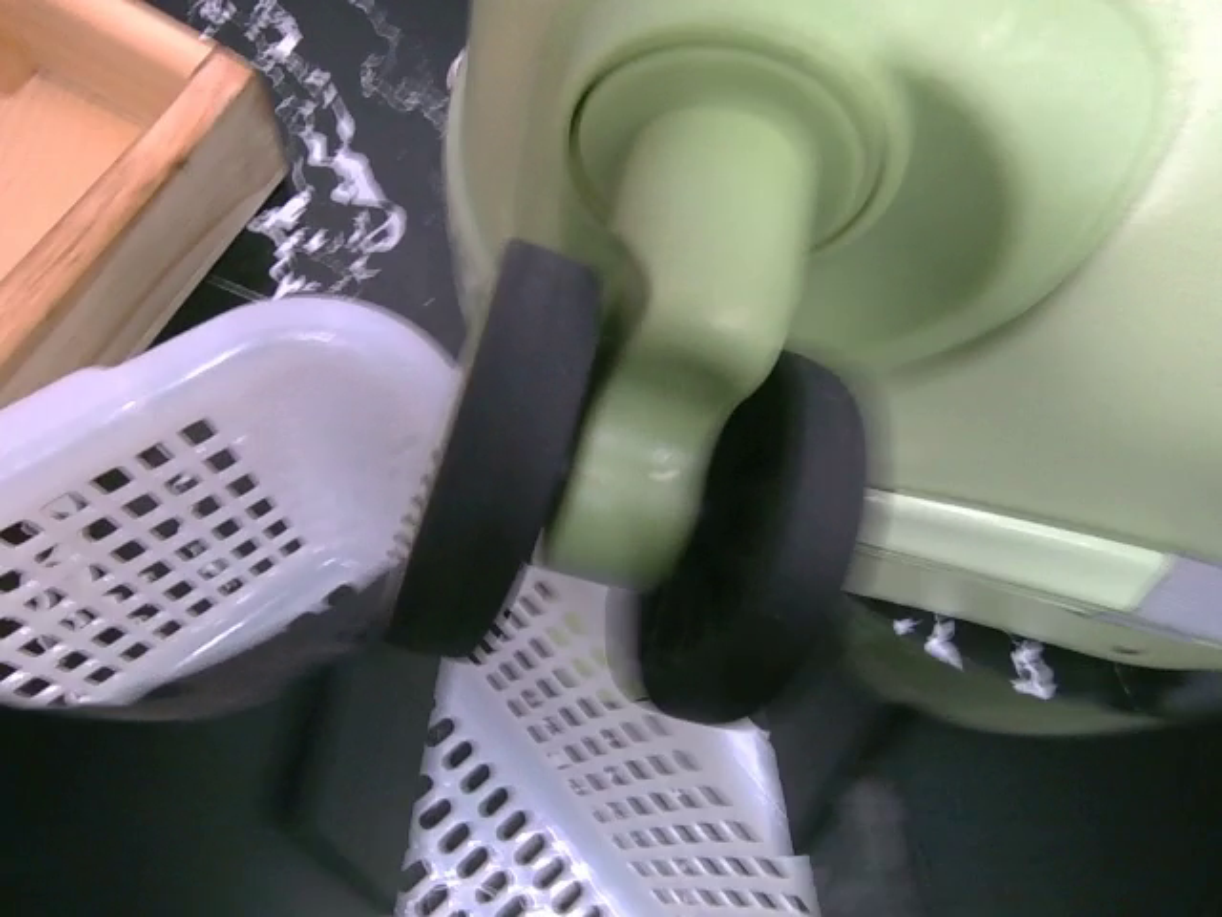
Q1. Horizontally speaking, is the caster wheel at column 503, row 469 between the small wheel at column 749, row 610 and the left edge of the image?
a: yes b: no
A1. a

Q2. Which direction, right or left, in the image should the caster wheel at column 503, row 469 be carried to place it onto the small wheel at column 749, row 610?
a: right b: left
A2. a

